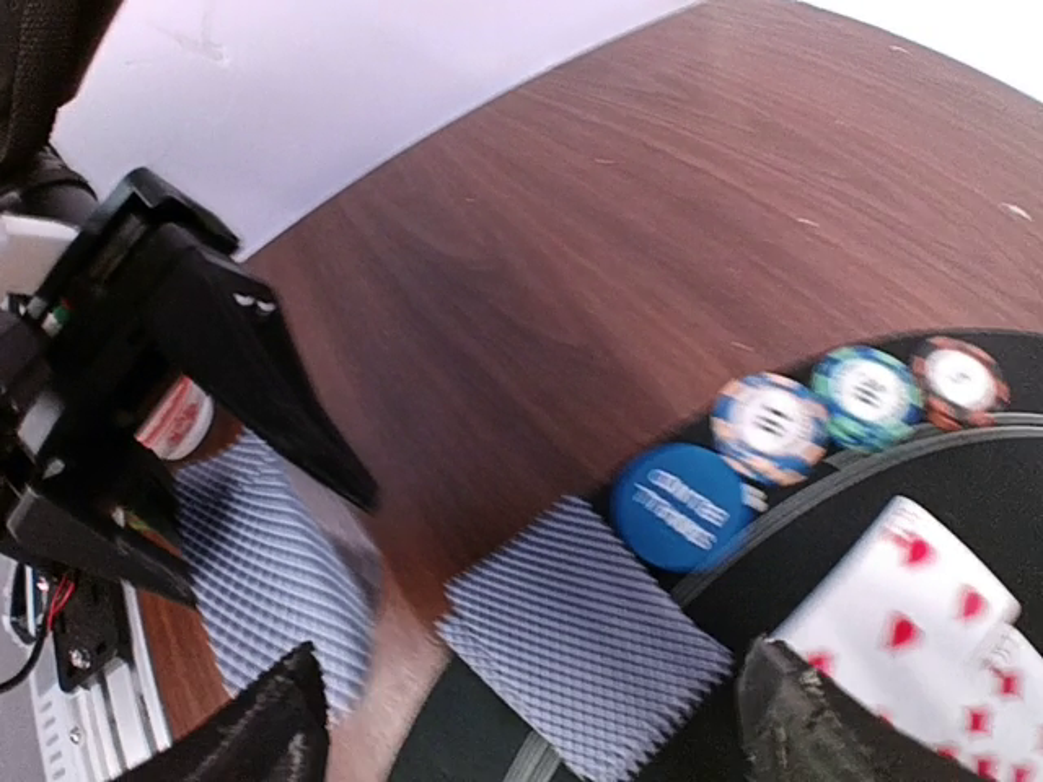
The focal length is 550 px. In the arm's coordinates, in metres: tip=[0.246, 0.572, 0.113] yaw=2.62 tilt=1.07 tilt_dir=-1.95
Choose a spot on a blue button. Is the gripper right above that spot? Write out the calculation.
Blue button: at (682, 517)
Spot straight below the gripper: (607, 706)
Offset right in the picture ≈ 0.031 m
Offset up in the picture ≈ 0.064 m
Picture right, in the arm's axes = (cos(yaw), sin(yaw)) = (cos(2.62), sin(2.62)) = (-0.867, 0.498)
Picture up, in the arm's axes = (-sin(yaw), cos(yaw)) = (-0.498, -0.867)
Move = offset right × picture right + offset up × picture up = 0.031 × (-0.867, 0.498) + 0.064 × (-0.498, -0.867) = (-0.059, -0.040) m
New position = tip + move = (0.246, 0.572) + (-0.059, -0.040) = (0.187, 0.532) m
Length of the move = √((-0.059)² + (-0.040)²) = 0.071 m
Lined up (within 0.02 m)? 0.071 ≥ 0.02, so no
